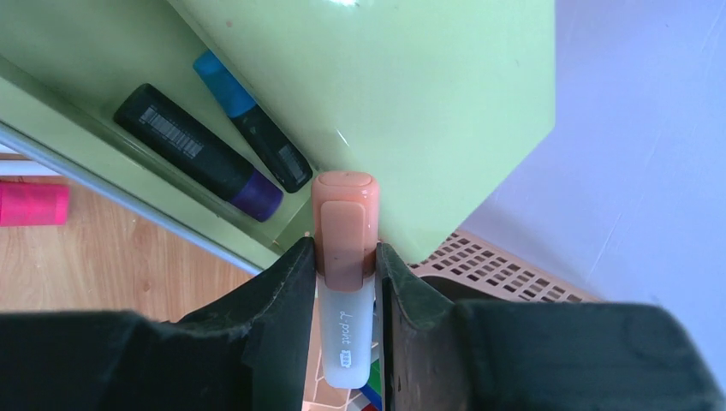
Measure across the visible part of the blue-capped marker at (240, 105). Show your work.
True size ~ 10.1 cm
Endpoints: (201, 56), (303, 184)
Size in the image = sqrt((303 - 201)**2 + (184 - 56)**2) = 164 px
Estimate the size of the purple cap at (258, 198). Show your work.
True size ~ 2.5 cm
Endpoints: (246, 213), (271, 183)
Size in the image = sqrt((271 - 246)**2 + (213 - 183)**2) = 39 px
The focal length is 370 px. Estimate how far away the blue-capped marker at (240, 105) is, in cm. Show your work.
Distance = focal length * true size / size in the image = 370 * 10.1 / 164 = 22.8 cm
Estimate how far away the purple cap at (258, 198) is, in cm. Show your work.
Distance = focal length * true size / size in the image = 370 * 2.5 / 39 = 23.7 cm
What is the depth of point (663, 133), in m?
0.394
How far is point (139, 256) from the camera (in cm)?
29.2
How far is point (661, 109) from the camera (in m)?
0.392
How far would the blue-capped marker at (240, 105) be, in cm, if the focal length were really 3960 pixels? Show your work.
Distance = focal length * true size / size in the image = 3960 * 10.1 / 164 = 243.9 cm
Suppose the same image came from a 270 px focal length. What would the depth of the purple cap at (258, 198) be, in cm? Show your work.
Distance = focal length * true size / size in the image = 270 * 2.5 / 39 = 17.3 cm
